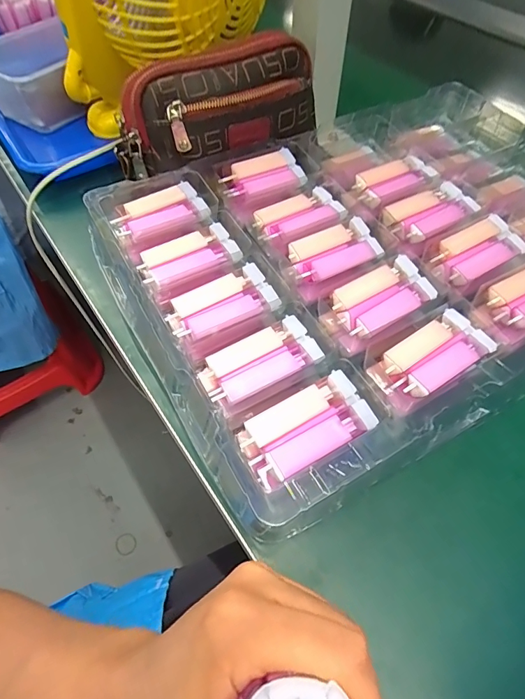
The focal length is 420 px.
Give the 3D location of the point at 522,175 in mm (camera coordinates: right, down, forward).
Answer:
(255, -171, 416)

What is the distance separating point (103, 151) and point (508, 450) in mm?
433

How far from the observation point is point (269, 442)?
23.2 cm

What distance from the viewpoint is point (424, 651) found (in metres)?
0.215

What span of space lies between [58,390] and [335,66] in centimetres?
99.9

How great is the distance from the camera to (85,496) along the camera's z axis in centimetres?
101.9

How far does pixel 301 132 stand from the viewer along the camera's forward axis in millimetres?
404

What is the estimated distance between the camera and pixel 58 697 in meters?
0.175

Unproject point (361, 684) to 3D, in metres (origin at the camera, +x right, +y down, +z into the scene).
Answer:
(0.032, 0.107, 0.135)

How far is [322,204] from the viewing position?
1.159 ft

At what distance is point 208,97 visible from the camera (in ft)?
1.122

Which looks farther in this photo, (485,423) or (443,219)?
(443,219)

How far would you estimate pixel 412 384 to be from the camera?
0.255 meters

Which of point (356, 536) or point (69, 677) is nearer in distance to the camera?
point (69, 677)

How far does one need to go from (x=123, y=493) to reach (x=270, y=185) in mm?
890

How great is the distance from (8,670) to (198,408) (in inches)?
5.95

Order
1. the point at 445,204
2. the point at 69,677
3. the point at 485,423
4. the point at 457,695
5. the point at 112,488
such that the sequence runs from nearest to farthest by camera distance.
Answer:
the point at 69,677
the point at 457,695
the point at 485,423
the point at 445,204
the point at 112,488

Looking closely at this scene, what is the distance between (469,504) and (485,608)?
53mm

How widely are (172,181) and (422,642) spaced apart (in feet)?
1.178

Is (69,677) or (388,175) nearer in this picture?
(69,677)

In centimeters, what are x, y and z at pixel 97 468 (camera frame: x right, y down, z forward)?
(-40.9, 29.5, 105.1)

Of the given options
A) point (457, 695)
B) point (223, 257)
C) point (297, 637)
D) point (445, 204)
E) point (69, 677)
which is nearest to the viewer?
point (297, 637)

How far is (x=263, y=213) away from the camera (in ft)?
1.120
